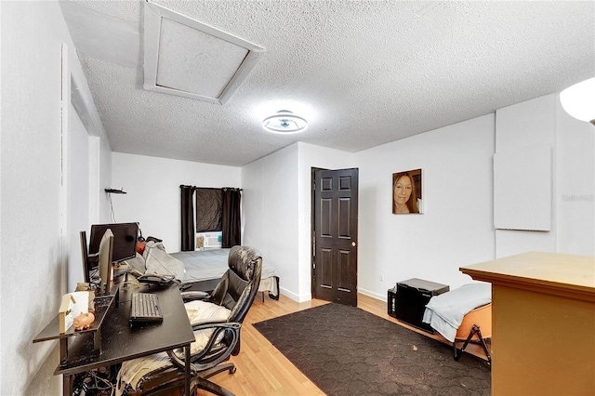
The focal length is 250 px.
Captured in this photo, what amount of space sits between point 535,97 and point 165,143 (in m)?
4.64

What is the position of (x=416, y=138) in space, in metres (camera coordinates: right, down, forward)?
(1.68, -0.83, 3.49)

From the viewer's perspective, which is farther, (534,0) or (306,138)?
(306,138)

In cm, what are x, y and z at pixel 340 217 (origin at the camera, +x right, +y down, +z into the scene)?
(66, 29, 378)

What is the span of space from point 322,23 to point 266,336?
290 centimetres

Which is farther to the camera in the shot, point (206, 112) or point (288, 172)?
point (288, 172)

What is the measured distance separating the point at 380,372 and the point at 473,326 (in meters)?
0.94

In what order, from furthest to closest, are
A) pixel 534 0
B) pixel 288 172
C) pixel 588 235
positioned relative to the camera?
pixel 288 172
pixel 588 235
pixel 534 0

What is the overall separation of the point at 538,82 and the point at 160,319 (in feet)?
10.9

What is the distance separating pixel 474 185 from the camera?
293 centimetres

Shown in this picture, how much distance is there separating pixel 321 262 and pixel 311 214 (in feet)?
2.57

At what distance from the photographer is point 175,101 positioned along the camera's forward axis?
2.43 metres

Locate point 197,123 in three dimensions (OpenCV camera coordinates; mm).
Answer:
(-1212, -908, 3008)

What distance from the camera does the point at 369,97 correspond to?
7.74 feet

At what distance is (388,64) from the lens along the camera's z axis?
1841 mm

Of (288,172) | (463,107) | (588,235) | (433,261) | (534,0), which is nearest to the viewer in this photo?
(534,0)

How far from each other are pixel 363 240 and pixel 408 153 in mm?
1596

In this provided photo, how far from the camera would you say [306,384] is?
6.57 ft

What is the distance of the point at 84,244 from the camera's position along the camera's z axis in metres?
1.51

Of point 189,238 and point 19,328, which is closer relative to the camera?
point 19,328

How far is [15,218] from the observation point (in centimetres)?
85

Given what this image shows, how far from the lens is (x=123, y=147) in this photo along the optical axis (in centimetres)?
420

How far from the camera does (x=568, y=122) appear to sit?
2.24 meters
